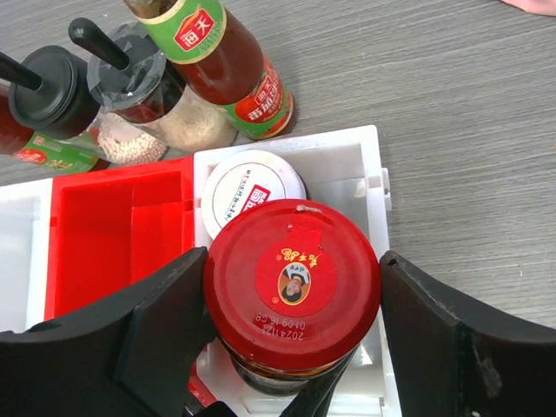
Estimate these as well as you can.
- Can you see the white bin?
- yes
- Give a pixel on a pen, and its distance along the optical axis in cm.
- no pen in this image
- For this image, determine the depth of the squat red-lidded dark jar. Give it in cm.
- 13.4 cm
